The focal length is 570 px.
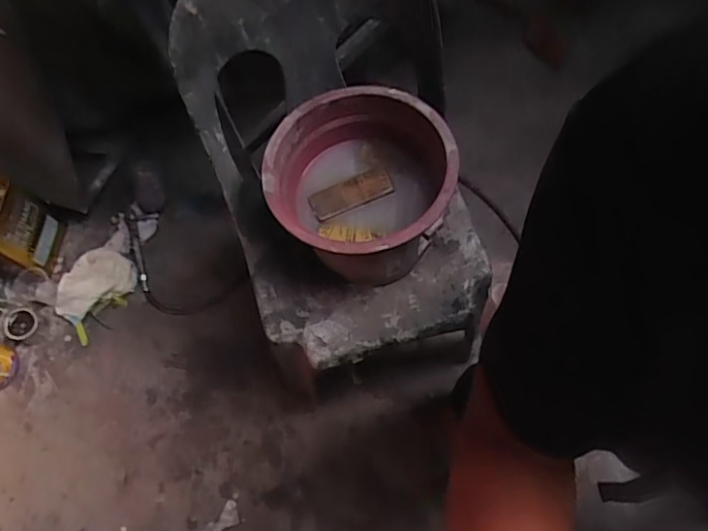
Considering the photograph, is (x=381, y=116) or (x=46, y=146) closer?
(x=381, y=116)

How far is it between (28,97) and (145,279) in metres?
0.50

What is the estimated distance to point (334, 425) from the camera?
4.324ft

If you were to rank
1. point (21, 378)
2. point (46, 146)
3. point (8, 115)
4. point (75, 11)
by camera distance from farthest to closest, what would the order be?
1. point (21, 378)
2. point (46, 146)
3. point (8, 115)
4. point (75, 11)

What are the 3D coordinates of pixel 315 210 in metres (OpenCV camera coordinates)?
(-0.062, -0.088, 0.922)

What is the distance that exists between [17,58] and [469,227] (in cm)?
88.3

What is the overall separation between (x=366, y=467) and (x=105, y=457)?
61.3 centimetres

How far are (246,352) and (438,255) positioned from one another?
0.59m

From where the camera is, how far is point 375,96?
0.90 metres

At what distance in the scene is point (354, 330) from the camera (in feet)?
3.15

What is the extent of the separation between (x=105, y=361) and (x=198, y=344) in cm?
23.6

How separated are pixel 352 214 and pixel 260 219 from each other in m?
0.27

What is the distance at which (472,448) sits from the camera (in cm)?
36.0

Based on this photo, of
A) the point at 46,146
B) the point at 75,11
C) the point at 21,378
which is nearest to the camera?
the point at 75,11

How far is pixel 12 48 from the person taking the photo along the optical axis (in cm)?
103.7

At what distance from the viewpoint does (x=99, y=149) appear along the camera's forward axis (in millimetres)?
1548

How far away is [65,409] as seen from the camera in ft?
4.62

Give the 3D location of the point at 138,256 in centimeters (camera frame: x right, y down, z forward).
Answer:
(-56.0, -2.4, 149.2)

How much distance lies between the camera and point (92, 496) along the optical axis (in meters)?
1.31

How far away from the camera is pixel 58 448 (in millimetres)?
1363

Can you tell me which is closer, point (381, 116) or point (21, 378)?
point (381, 116)

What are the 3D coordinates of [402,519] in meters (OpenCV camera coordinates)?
(0.112, 0.585, 1.312)

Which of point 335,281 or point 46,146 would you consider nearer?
point 335,281
